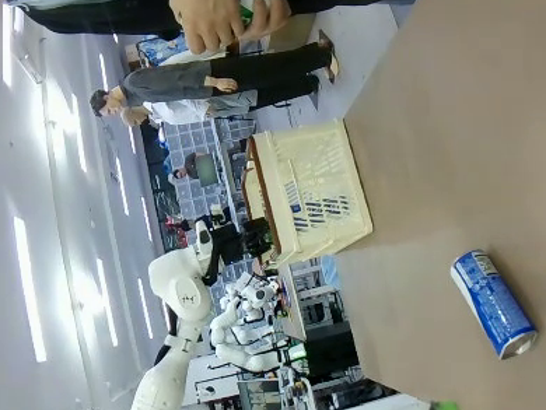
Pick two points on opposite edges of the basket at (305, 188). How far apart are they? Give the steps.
Real size: about 26.6 cm
Opposite edges: (287, 132), (320, 255)
Apparent size = sqrt((320 - 287)^2 + (255 - 132)^2) = 127 px
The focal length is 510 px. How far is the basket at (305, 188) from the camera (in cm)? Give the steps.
Depth = focal length * real size / apparent size = 510 * 26.6 / 127 = 106.8 cm
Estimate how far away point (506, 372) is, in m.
0.646
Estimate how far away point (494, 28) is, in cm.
46.1
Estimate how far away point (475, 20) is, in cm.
49.3
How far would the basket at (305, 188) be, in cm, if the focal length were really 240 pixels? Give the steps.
Depth = focal length * real size / apparent size = 240 * 26.6 / 127 = 50.3 cm
